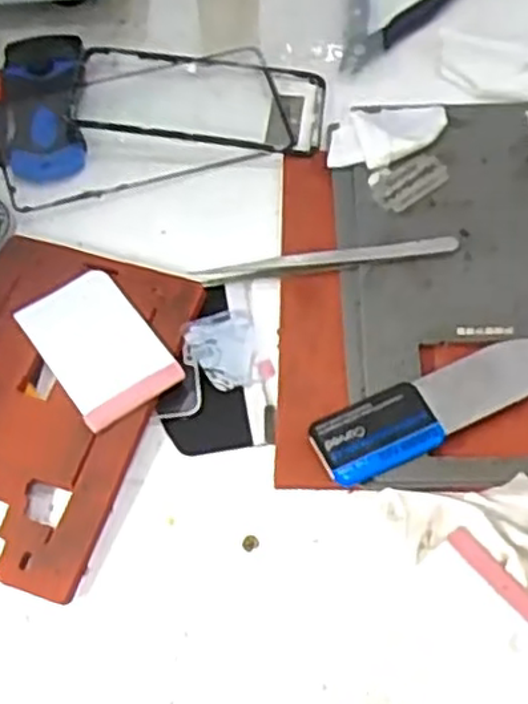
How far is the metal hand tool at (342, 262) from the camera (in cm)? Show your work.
Opposite edges: (192, 277), (459, 243)
Real size parallel to the image plane ≈ 13.2 cm
Apparent size = sqrt((459 - 192)^2 + (277 - 243)^2) = 269 px
Focal length ≈ 830 px
Distance = focal length * real size / apparent size = 830 * 13.2 / 269 = 40.7 cm
